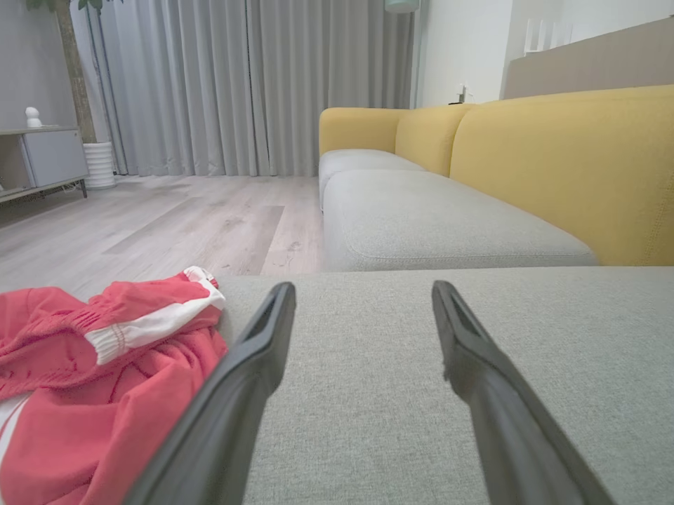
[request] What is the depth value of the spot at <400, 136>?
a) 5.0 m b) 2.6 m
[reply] b) 2.6 m
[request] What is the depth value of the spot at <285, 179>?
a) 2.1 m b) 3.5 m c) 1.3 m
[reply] b) 3.5 m
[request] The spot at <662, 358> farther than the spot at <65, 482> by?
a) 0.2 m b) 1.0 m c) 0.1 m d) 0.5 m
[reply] c) 0.1 m
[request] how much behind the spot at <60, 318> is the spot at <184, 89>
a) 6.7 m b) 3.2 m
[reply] b) 3.2 m
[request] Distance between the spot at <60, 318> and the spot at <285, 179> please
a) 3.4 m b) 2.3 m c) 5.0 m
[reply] a) 3.4 m
